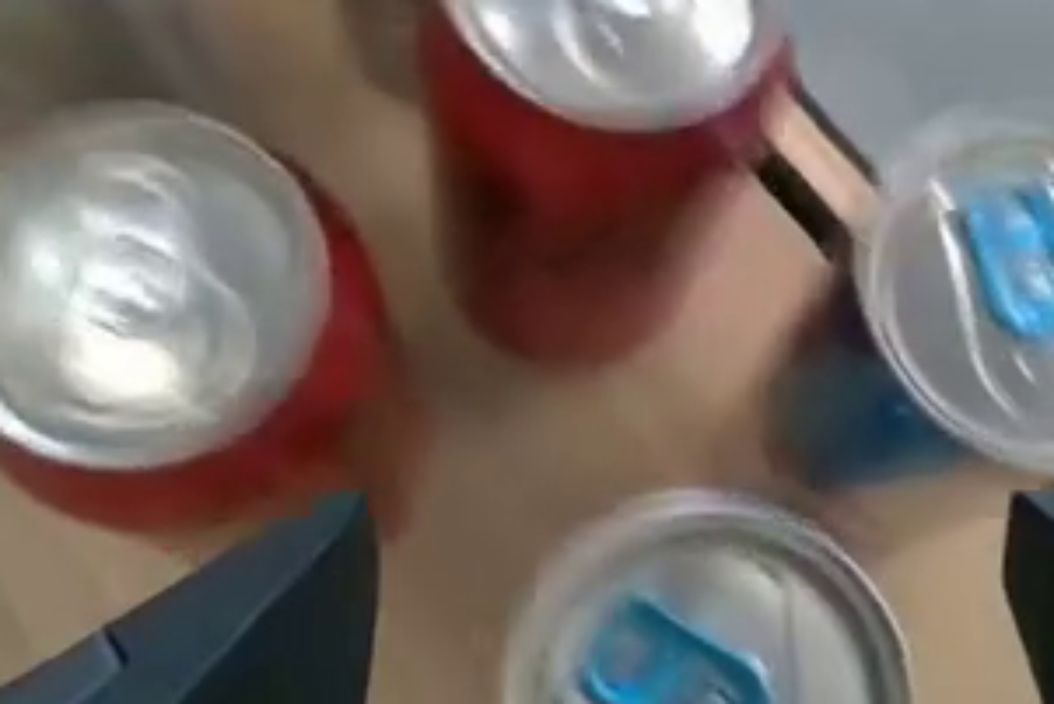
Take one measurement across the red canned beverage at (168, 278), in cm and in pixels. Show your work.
Real size ≈ 6.3 cm
Opposite edges: (160, 108), (182, 531)
Size in pixels = √((182 − 160)² + (531 − 108)²) = 424 px
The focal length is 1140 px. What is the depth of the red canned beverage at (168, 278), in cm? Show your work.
Distance from the camera = focal length × real size / size in pixels = 1140 × 6.3 / 424 = 16.9 cm
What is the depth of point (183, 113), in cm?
17.0
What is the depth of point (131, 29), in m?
0.207
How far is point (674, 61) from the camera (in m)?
0.179
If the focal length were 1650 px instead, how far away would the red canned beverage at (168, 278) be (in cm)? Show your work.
Distance from the camera = focal length × real size / size in pixels = 1650 × 6.3 / 424 = 24.5 cm
